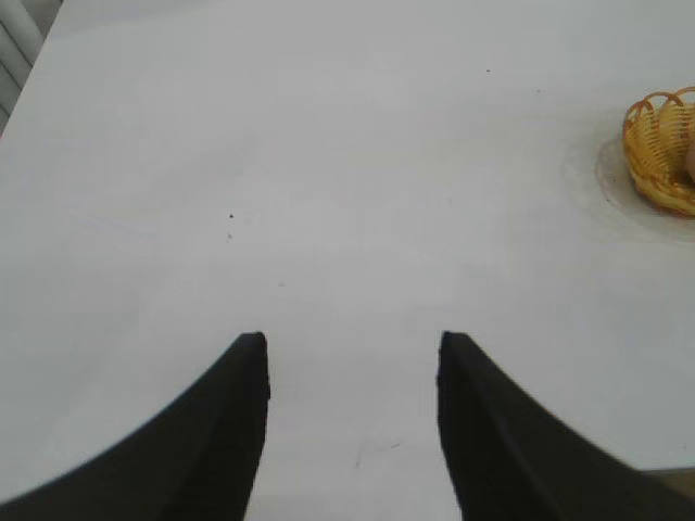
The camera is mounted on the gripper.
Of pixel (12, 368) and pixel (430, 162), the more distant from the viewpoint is pixel (430, 162).
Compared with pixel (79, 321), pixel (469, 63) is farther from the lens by 6.0 inches.
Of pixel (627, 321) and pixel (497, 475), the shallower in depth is pixel (497, 475).
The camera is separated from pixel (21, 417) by 12.9 inches.
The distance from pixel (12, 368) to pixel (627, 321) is 15.1 inches.
